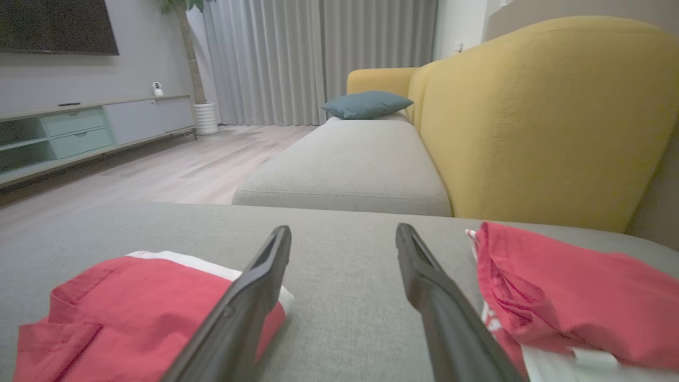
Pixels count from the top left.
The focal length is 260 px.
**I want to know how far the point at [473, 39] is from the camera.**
64.3 in

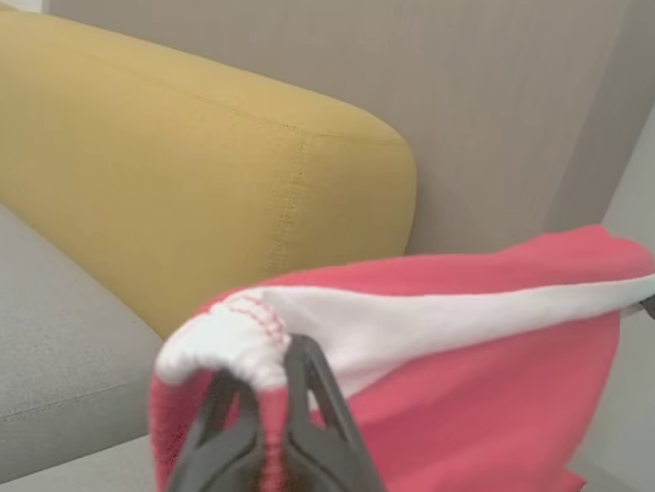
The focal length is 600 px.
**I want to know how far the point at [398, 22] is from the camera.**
37.4 in

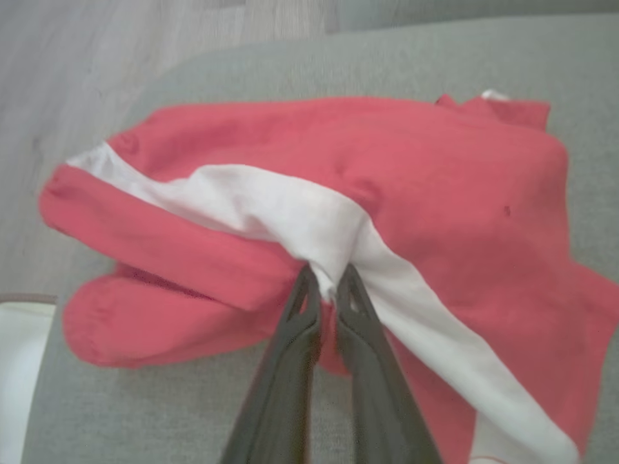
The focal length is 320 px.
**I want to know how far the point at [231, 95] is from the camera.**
8.9 in

